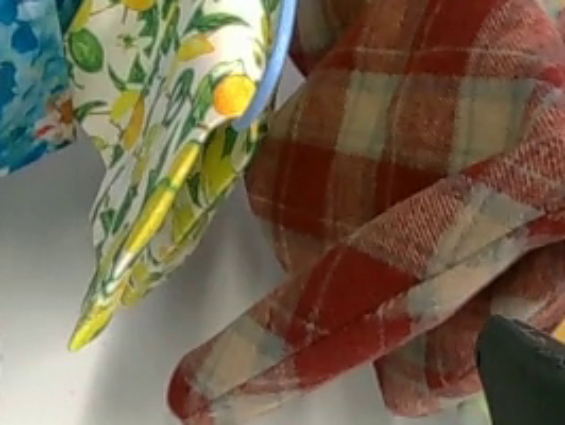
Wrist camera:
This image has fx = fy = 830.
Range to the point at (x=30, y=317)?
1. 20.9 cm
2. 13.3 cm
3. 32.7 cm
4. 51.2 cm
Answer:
4
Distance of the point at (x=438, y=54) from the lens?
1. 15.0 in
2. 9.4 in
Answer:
1
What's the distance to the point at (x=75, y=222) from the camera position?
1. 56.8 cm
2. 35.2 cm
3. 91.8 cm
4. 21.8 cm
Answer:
1
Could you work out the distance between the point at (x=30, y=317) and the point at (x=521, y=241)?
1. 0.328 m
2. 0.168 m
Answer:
1
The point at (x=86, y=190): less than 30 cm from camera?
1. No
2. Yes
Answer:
1
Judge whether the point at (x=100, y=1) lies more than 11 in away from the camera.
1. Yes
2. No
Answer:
1
